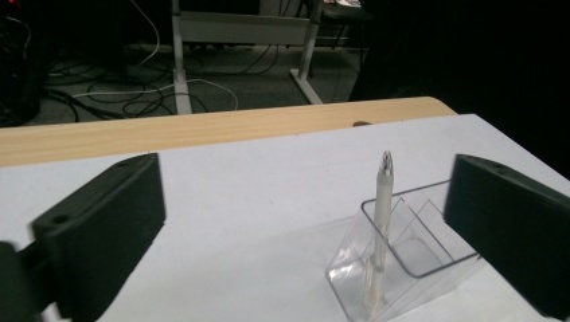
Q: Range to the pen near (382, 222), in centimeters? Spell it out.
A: Twenty centimetres
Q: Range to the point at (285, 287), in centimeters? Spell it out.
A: Twenty-six centimetres
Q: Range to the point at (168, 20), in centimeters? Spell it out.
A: One hundred seventy-four centimetres
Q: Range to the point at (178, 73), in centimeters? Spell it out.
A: One hundred fifty-four centimetres
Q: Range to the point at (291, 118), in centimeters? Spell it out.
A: Forty-nine centimetres
